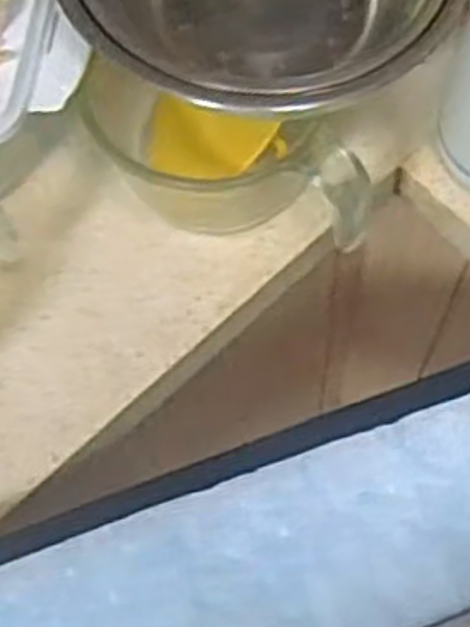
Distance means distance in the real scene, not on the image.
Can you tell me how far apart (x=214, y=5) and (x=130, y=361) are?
189mm

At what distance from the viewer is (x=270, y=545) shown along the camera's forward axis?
0.49 meters

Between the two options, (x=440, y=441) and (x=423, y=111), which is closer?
(x=440, y=441)

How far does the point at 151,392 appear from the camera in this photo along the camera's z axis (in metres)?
0.54

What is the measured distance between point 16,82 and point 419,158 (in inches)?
9.16

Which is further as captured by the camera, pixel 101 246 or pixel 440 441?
pixel 101 246

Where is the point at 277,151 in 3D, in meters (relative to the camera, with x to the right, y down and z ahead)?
(0.022, -0.084, 0.520)

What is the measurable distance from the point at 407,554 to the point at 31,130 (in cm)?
30.2

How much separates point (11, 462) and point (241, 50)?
0.780 feet

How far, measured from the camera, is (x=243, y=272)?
0.55 metres

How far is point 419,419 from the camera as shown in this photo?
0.50 m

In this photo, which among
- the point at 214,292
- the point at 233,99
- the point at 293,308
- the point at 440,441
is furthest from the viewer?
the point at 293,308

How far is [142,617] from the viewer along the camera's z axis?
48.0 centimetres

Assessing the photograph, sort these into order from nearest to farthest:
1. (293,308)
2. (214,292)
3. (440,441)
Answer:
1. (440,441)
2. (214,292)
3. (293,308)

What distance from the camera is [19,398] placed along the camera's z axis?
53.9 centimetres

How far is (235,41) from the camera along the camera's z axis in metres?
0.51

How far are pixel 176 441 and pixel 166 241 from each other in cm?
33.8

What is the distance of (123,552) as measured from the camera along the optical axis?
0.48m

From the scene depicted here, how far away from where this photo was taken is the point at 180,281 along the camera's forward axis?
21.73 inches

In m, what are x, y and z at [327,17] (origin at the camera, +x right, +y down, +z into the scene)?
(0.048, -0.154, 0.516)

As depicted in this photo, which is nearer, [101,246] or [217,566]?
[217,566]

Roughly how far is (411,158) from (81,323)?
0.680 feet

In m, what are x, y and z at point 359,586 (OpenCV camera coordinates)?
(0.059, 0.128, 0.482)
